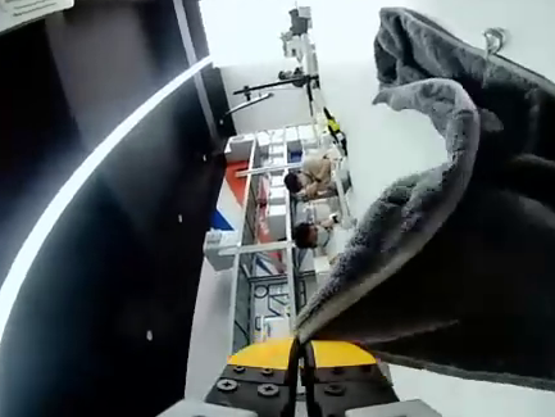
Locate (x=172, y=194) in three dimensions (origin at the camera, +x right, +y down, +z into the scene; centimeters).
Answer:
(-144.3, -19.4, 350.9)

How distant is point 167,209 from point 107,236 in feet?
3.909

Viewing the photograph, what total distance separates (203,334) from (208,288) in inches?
25.64

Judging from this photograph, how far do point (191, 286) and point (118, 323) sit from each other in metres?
1.418

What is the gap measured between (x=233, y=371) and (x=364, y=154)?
885 mm

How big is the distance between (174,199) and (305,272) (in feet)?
6.540

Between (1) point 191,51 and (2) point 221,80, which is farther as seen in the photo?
(2) point 221,80

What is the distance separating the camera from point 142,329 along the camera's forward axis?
2.235m

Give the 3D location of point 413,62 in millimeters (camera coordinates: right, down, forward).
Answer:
(207, -235, 344)

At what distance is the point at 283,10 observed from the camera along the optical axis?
464.9cm

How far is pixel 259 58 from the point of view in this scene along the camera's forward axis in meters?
5.472

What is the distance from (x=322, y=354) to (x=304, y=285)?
3170 millimetres

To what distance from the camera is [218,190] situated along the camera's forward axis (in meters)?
5.034

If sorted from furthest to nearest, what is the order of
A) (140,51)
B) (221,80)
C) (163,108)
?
(221,80) → (163,108) → (140,51)

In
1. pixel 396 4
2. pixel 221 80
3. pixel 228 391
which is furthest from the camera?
pixel 221 80

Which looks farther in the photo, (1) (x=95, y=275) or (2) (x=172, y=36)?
(2) (x=172, y=36)

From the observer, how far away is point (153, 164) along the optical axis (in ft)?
10.491

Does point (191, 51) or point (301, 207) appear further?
point (191, 51)

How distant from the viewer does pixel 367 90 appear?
69.5 centimetres

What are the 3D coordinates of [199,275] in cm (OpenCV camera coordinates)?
(-109.5, 90.5, 355.9)

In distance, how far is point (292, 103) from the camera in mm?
5494

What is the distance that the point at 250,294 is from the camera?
10.256 feet

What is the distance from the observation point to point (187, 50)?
15.059 feet
